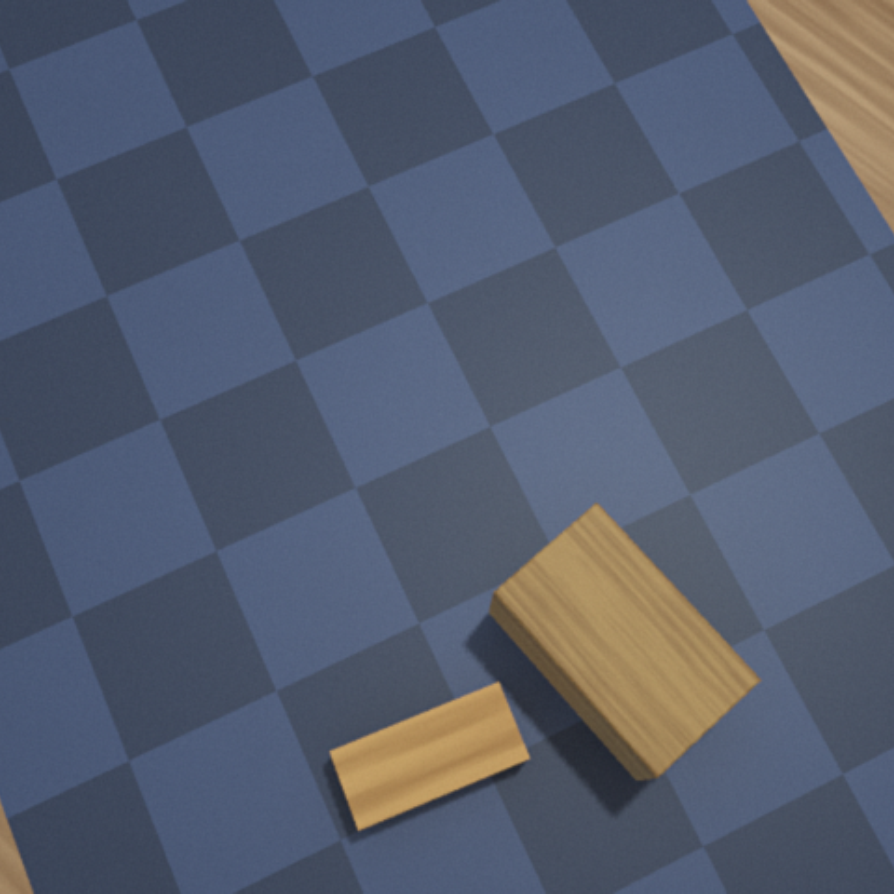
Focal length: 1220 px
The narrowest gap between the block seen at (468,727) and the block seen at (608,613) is 0.4 inches.
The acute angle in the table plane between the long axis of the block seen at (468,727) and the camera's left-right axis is 22 degrees.
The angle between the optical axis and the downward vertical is 16 degrees.
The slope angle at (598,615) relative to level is 0 degrees.
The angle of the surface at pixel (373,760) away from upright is 90 degrees.
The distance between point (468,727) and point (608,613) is 1.6 inches.
